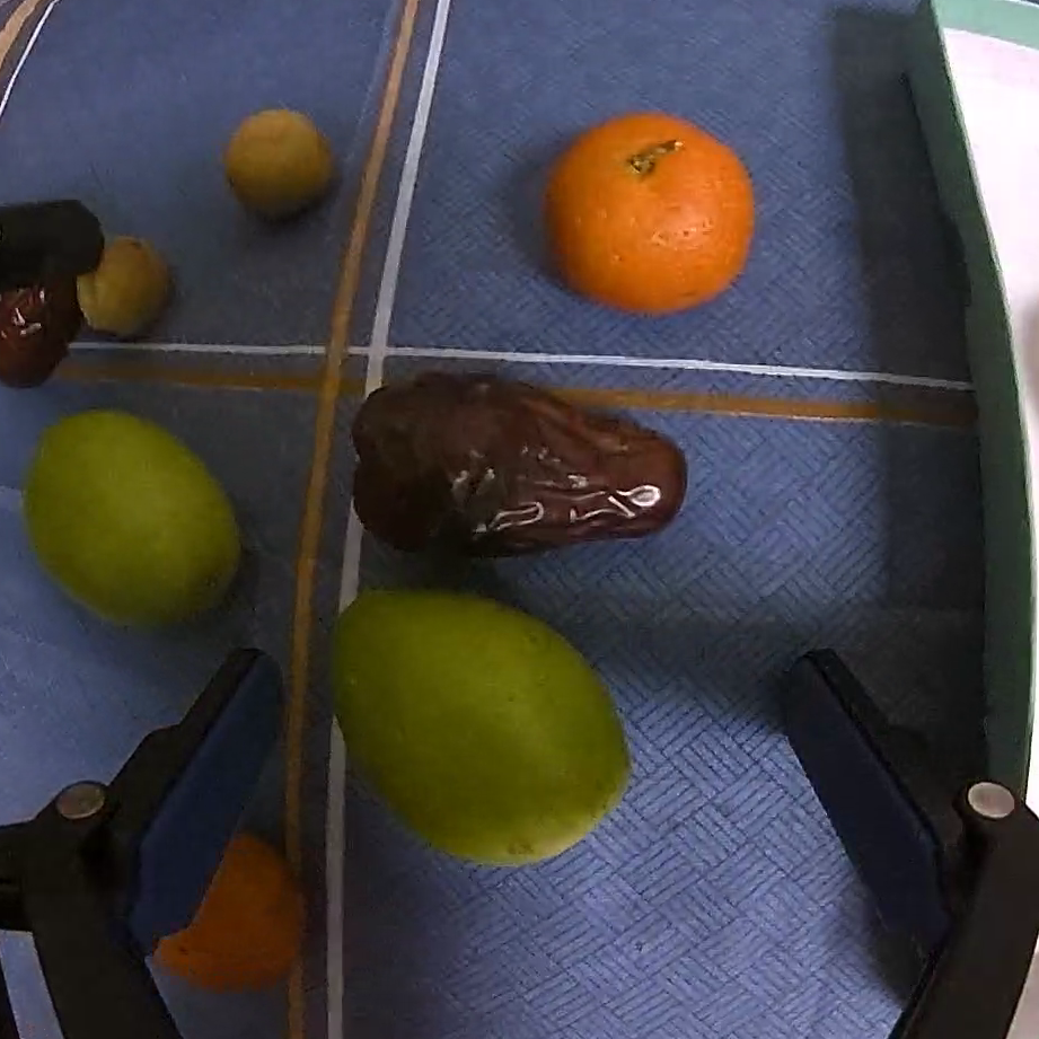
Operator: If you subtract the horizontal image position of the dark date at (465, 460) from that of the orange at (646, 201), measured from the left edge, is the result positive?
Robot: yes
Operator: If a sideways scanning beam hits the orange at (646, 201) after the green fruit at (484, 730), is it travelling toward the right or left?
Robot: right
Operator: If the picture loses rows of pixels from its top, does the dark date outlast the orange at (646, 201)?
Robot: yes
